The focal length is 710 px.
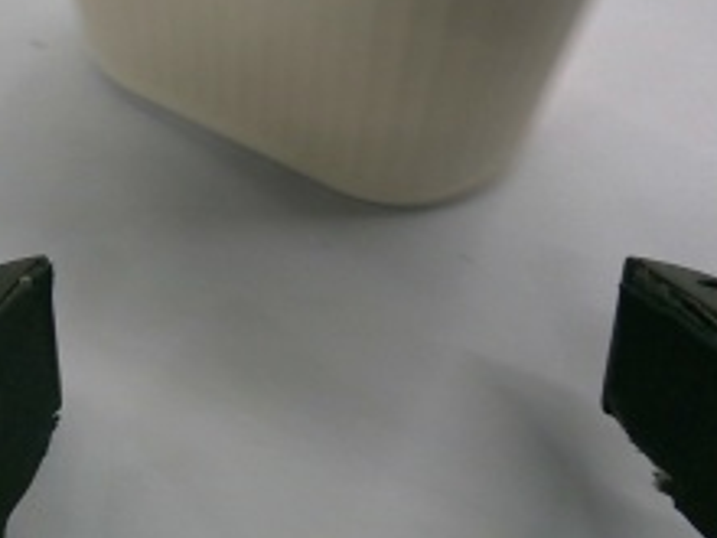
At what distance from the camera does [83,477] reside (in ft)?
0.354

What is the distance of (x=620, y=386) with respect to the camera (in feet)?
0.306

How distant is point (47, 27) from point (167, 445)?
0.329ft

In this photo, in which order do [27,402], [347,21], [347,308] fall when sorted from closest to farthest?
1. [27,402]
2. [347,21]
3. [347,308]

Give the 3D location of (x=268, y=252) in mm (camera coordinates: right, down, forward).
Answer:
(-17, -3, 130)

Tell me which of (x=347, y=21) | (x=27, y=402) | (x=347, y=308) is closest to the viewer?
(x=27, y=402)

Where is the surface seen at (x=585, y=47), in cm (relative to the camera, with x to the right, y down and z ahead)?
(4.9, -4.8, 16.0)

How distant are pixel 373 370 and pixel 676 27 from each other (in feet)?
0.351

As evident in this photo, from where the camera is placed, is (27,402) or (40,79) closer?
(27,402)

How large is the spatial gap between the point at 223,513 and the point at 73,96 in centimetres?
9.1

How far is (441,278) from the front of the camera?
130 mm

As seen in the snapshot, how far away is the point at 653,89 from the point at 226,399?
10.9cm

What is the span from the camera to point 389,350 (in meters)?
0.123

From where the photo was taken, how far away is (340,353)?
12.2cm

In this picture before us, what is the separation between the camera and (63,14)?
15.4 cm

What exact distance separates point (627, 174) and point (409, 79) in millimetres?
57

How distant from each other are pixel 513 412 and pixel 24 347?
0.253 feet

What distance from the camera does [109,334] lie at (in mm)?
120

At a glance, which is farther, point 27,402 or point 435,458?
point 435,458

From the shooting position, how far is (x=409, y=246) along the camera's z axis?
0.436ft

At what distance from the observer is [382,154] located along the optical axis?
0.409 feet

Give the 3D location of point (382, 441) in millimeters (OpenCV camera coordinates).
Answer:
(4, 28, 116)

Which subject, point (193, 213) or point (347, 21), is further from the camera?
point (193, 213)
